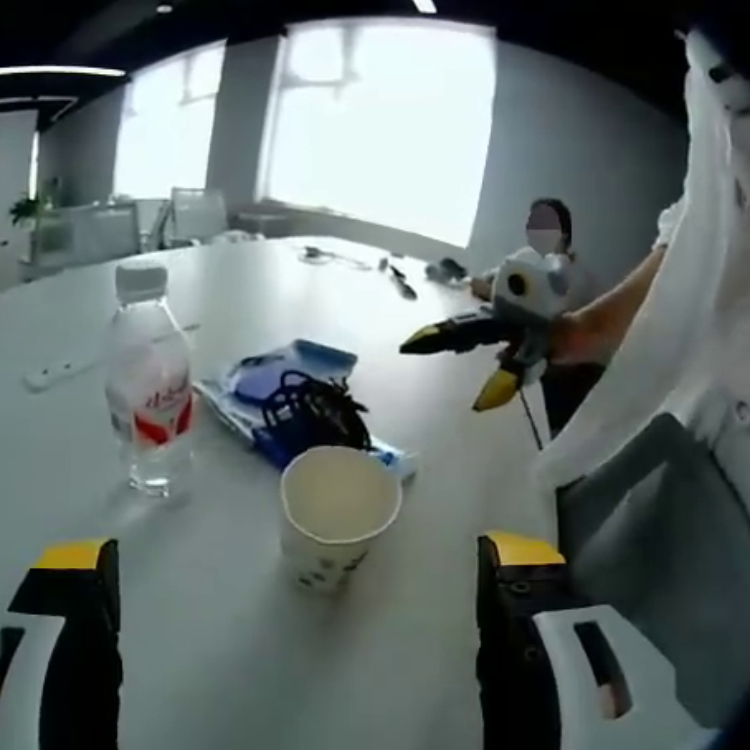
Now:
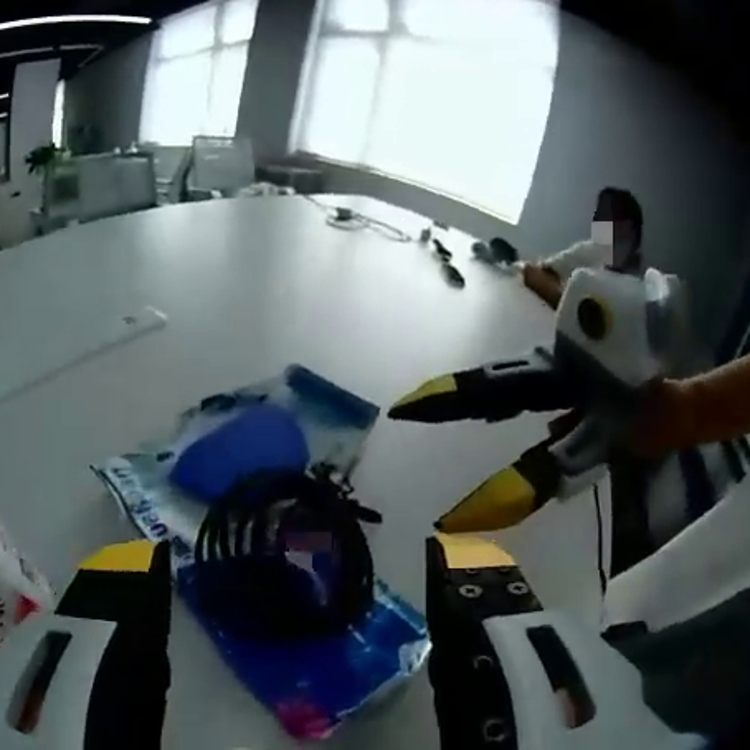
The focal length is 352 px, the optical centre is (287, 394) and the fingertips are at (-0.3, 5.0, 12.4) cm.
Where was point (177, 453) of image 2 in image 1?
[234, 382]
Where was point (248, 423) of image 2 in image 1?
[275, 368]
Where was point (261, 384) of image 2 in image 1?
[278, 350]
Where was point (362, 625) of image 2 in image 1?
[371, 451]
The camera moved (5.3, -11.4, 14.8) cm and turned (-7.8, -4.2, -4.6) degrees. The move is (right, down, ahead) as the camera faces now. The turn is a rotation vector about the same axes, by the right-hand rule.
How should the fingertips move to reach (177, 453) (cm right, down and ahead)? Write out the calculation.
In image 1: (234, 382)
Lens distortion: small
Without the rotation = (234, 382) rotated by (7.8, 4.2, 4.6) degrees = (263, 331)
Parallax in y = 331 - 453 = -122 px
Pixels from centre = 331 - 394 = -63 px
Depth = (focal length * move down - pixels from centre * move ahead) / parallax = (352 * (-11.4) - (-63) * 14.8) / (-122) = (-4012.8 - (-932.4)) / (-122) = -3080.4 / (-122) = 25.2 cm
Right of the camera ≈ -8.3 cm
Down from the camera ≈ 4.4 cm
From the fingertips = (right, down, depth) - fingertips = (-8.3, 4.4, 25.2) - (-0.3, 5.0, 12.4) = (-8.0, -0.6, 12.8) cm
Between the fingers? no
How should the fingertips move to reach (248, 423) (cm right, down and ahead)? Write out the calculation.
In image 1: (275, 368)
Lens distortion: small
Without the rotation = (275, 368) rotated by (7.8, 4.2, 4.6) degrees = (305, 319)
Parallax in y = 319 - 423 = -104 px
Pixels from centre = 319 - 394 = -75 px
Depth = (focal length * move down - pixels from centre * move ahead) / parallax = (352 * (-11.4) - (-75) * 14.8) / (-104) = (-4012.8 - (-1110)) / (-104) = -2902.8 / (-104) = 27.9 cm
Right of the camera = (x - centre x) * depth / focal length = (248 - 287) * 27.9 / 352 = -3.1 cm
Down from the camera = (y - centre y) * depth / focal length = (423 - 394) * 27.9 / 352 = 2.3 cm
From the fingertips = (right, down, depth) - fingertips = (-3.1, 2.3, 27.9) - (-0.3, 5.0, 12.4) = (-2.8, -2.7, 15.5) cm
Between the fingers? no
